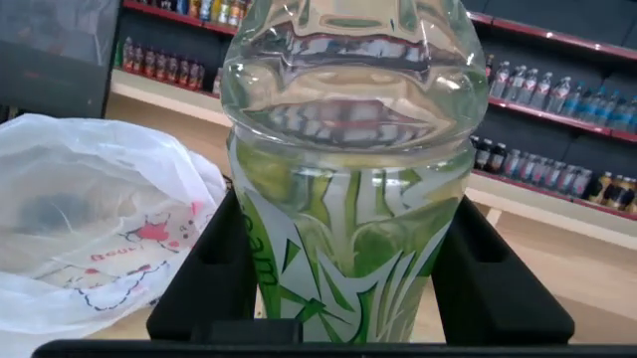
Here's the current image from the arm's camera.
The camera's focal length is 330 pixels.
How far is the spot at pixel (566, 115) to the bag at pixel (90, 229)? Answer in a sentence. As the crow flies, the spot at pixel (566, 115) to the bag at pixel (90, 229) is 220 cm.
How far is the spot at pixel (541, 187) to the spot at pixel (208, 49)? Answer in a sentence. As the crow flies, the spot at pixel (541, 187) to the spot at pixel (208, 49) is 213 cm.
How far is the spot at pixel (37, 339) to the spot at pixel (502, 78)? Answer in a sentence. As the crow flies, the spot at pixel (37, 339) to the spot at pixel (502, 78) is 203 cm.
How far is the spot at pixel (497, 108) to the spot at pixel (39, 311)? Answer in a sentence. As the crow flies, the spot at pixel (497, 108) to the spot at pixel (39, 311) is 208 cm.
What depth does the camera see the spot at pixel (208, 49) at? Answer in a sentence. The depth at the spot at pixel (208, 49) is 207 cm.
